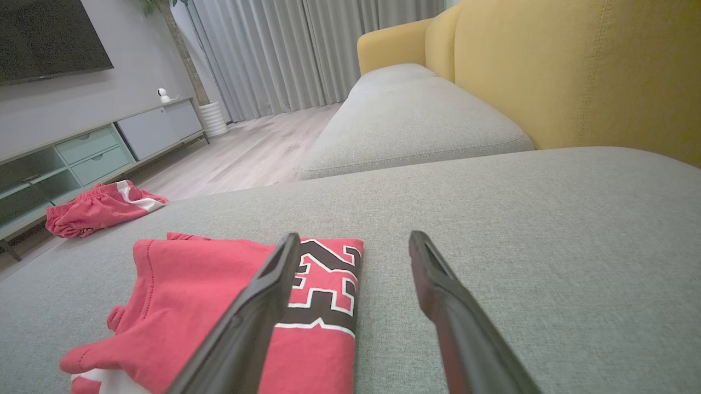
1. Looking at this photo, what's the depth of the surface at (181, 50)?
283.8 centimetres.
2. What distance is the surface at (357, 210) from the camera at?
32.7 centimetres.
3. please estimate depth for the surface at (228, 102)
382.6 centimetres.
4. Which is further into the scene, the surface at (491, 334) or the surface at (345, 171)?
The surface at (345, 171).
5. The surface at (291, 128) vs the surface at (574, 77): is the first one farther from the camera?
Yes.
